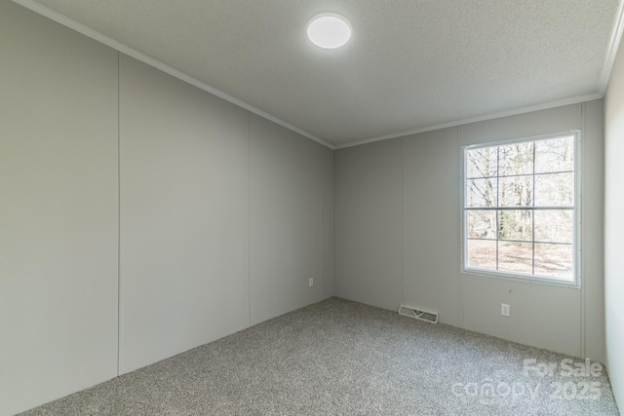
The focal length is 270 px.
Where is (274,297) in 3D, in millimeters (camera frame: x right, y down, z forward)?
(-469, 1121, 3416)

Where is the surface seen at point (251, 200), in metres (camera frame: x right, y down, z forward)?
(-0.70, -0.09, 3.13)

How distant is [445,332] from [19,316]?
3.58 meters

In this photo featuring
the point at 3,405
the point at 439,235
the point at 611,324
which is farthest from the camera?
the point at 439,235

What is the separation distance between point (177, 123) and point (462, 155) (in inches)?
120

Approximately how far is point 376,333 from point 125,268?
8.14 feet

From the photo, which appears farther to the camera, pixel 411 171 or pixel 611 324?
pixel 411 171

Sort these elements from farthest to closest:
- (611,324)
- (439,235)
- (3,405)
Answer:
(439,235) → (611,324) → (3,405)

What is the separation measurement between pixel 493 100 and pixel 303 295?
319 cm

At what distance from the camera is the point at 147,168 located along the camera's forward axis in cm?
228

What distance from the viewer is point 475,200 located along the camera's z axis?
3145mm

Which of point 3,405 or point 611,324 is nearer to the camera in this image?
point 3,405

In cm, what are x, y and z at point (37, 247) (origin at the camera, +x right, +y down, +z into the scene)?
(-175, 25, 174)

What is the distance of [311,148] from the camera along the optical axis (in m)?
4.01

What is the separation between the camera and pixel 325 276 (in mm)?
4215

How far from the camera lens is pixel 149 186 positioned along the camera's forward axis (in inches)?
90.0

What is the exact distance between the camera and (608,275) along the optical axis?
2145 millimetres

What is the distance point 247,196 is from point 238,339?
1501mm

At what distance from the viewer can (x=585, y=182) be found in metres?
2.48

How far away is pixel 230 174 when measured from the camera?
9.55ft

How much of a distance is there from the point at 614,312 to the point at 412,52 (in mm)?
2335

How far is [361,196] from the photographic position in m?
4.06

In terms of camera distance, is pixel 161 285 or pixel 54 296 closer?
pixel 54 296
